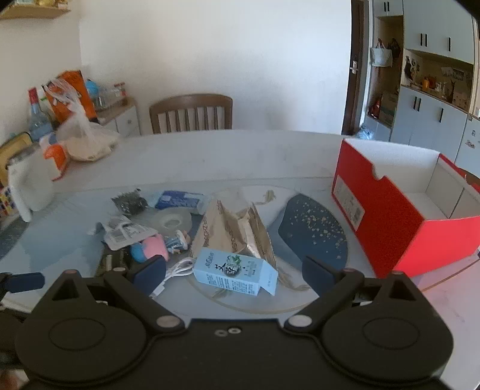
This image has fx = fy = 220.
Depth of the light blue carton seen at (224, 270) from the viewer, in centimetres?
21.5

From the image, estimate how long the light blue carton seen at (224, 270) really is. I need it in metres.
0.087

